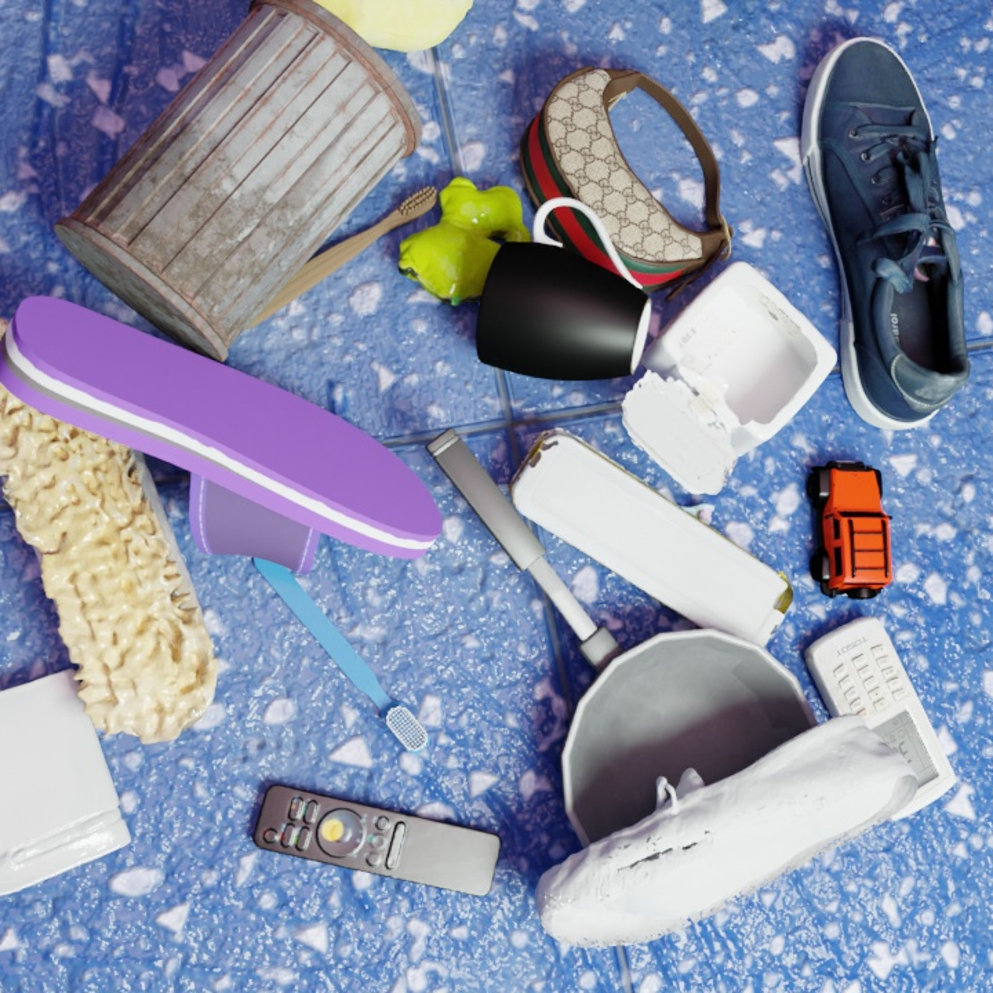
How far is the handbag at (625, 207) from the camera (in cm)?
88.8
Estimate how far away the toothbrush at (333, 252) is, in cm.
84.5
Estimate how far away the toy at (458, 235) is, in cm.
85.9
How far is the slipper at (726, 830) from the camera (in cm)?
77.9
